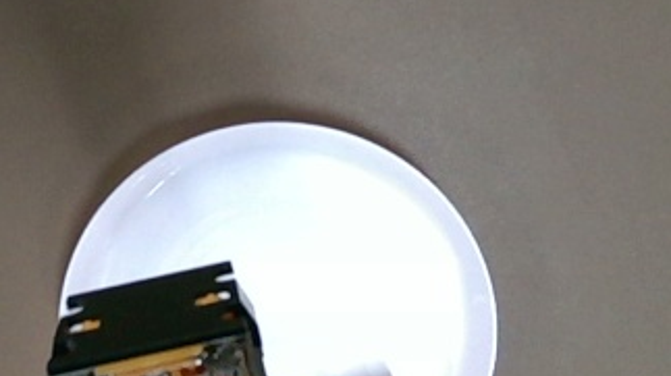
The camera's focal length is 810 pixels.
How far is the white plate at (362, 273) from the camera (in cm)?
33.9
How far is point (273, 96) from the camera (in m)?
0.34
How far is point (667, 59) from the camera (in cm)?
33.3
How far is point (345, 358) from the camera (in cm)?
35.3
